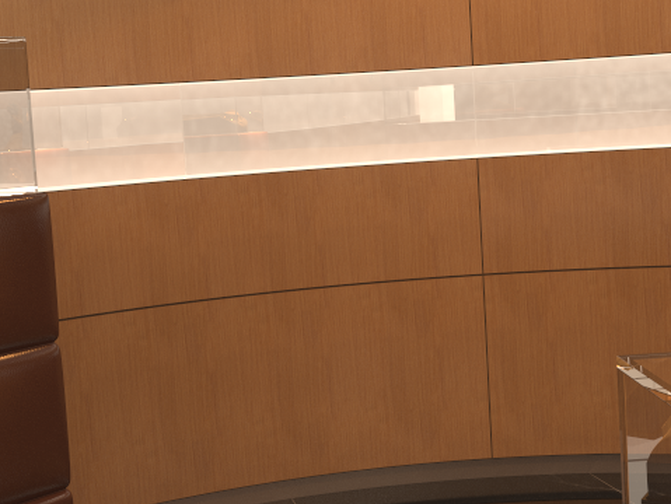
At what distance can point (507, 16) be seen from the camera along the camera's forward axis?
5.38m

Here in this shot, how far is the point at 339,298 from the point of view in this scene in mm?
5437

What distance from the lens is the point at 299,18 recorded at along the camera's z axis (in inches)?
207

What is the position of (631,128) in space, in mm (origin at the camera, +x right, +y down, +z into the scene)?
(1276, -537, 5407)

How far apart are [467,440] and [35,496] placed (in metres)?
2.24

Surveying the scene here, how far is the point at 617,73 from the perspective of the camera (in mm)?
5385

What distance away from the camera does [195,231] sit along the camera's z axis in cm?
520

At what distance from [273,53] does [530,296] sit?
61.1 inches

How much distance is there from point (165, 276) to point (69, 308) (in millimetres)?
433

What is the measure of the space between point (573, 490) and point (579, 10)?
2072 mm

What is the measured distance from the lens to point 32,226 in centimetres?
390

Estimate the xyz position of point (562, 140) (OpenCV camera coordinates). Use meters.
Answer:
(0.99, -0.49, 5.44)

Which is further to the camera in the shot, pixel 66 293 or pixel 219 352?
pixel 219 352

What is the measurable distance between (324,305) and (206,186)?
0.74 m

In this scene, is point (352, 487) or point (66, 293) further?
point (352, 487)

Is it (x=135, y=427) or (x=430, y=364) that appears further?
(x=430, y=364)

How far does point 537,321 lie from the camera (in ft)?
18.2

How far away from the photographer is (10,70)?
12.7ft

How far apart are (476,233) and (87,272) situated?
171cm

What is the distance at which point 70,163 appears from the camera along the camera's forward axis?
4.91 metres

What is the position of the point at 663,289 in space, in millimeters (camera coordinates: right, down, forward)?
(1422, 160, 5464)
